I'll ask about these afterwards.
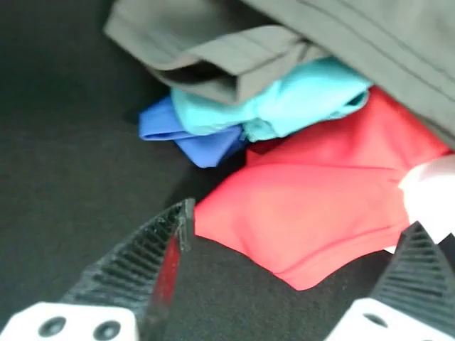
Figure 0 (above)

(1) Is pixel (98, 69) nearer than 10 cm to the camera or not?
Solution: No
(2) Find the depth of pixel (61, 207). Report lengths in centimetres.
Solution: 22.5
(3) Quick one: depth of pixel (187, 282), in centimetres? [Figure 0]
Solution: 22.9
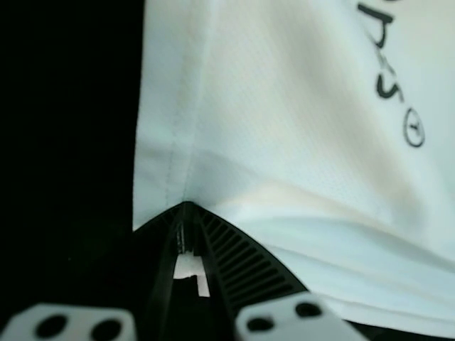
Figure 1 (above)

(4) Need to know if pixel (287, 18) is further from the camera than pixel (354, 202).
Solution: No
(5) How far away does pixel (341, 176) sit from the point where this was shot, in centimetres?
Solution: 15.2
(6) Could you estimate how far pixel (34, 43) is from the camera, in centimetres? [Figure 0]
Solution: 22.3
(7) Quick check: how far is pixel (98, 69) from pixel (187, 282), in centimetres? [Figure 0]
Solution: 16.2
